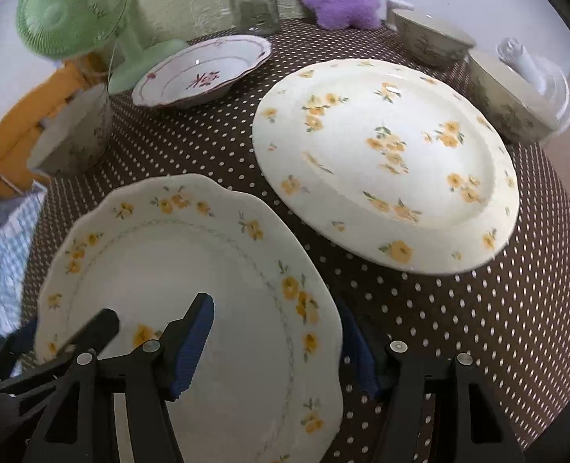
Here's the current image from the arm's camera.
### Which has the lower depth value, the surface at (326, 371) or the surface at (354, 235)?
The surface at (326, 371).

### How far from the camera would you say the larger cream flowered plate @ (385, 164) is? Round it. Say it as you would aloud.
Sixteen centimetres.

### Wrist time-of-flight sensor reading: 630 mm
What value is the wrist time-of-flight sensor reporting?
630 mm

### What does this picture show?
A black gripper is held over a table set with floral plates, with bowls and a green fan around the far edge.

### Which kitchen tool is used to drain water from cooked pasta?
A colander

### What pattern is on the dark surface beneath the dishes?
White polka dots

